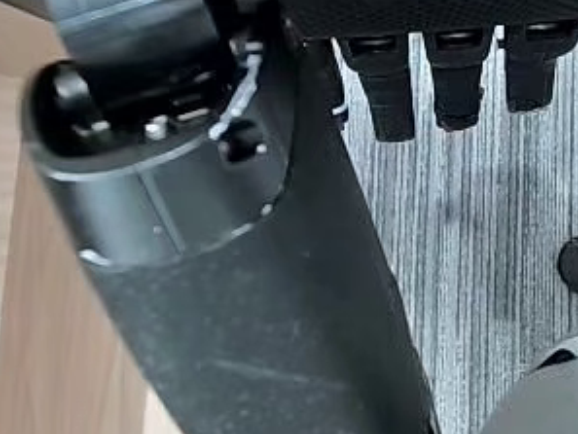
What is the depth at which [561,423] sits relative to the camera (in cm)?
10.6

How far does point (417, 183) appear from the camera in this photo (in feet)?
1.987

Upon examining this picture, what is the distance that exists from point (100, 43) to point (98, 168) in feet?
0.043

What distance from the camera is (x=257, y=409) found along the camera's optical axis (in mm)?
81

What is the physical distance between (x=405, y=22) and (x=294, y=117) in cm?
2.1

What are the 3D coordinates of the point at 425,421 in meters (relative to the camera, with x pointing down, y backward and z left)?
(0.033, -0.096, -0.022)

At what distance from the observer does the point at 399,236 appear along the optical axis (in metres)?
0.612

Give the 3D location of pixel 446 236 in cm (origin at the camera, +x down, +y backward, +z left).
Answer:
(2.0, -58.7, -16.2)

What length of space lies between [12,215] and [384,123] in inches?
25.96

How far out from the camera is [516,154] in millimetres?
557

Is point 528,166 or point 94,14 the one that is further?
point 528,166

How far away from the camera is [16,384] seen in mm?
700

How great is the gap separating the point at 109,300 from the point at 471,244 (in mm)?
542

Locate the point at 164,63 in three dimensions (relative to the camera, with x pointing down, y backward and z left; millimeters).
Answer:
(-17, -65, 13)

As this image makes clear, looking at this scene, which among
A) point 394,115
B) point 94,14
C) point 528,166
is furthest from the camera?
point 528,166

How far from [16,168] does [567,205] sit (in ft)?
1.942

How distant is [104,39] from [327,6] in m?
0.025

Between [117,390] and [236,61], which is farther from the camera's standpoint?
[117,390]

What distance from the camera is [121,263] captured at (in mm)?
69

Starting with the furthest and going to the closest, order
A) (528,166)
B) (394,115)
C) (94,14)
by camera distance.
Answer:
(528,166)
(394,115)
(94,14)

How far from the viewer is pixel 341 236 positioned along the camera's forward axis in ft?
0.243

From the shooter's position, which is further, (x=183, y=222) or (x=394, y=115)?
(x=394, y=115)

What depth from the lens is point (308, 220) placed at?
70mm
